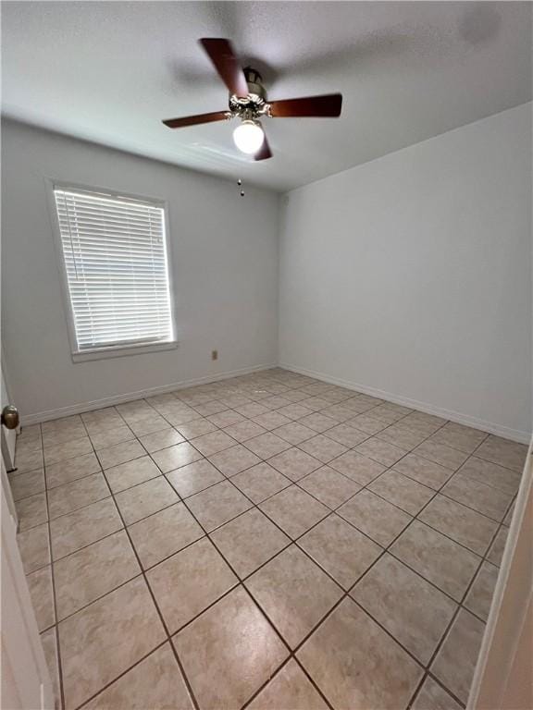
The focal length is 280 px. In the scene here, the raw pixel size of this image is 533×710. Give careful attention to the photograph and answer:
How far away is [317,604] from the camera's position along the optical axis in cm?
115

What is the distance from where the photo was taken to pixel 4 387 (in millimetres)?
2205

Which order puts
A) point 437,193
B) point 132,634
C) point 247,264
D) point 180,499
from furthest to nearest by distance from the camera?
point 247,264 > point 437,193 > point 180,499 > point 132,634

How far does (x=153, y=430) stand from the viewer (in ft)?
8.36

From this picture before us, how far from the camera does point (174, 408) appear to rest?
3.01m

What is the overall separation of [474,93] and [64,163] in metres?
3.22

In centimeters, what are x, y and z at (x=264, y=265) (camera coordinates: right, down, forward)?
(-3, -127, 402)

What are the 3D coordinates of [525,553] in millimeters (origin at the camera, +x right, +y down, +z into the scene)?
(519, 398, 568)

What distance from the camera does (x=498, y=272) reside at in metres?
2.28

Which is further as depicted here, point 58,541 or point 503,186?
point 503,186

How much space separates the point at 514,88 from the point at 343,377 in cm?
275

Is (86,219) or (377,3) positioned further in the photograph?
(86,219)

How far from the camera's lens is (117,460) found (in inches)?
82.7

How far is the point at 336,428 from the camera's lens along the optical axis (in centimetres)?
256

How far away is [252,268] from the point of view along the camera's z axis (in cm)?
389

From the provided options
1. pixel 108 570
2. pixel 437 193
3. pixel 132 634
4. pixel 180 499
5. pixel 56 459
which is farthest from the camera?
pixel 437 193

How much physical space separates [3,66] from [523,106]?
11.1ft

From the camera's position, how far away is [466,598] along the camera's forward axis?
46.4 inches

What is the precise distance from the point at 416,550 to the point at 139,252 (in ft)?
11.0

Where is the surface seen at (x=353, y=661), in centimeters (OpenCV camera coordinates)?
(30, 106, 98)

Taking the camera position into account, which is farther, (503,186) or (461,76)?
(503,186)

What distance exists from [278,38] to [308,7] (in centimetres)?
21

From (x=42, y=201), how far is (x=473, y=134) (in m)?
3.60
